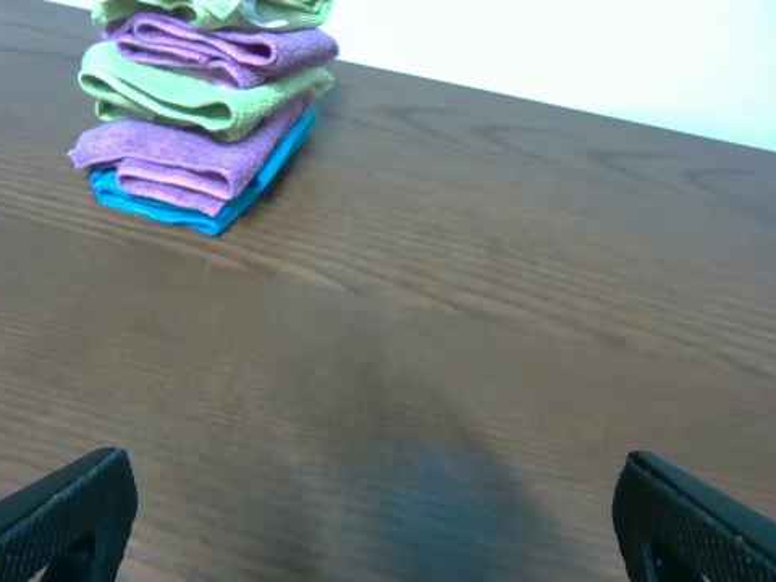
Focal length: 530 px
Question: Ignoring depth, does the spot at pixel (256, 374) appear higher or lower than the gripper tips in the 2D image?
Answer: higher

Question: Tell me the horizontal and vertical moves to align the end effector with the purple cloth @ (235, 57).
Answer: left 8.2 cm, up 6.0 cm

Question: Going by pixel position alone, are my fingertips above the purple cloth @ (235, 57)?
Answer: no

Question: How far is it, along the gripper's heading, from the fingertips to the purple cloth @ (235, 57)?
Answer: 27.3 cm

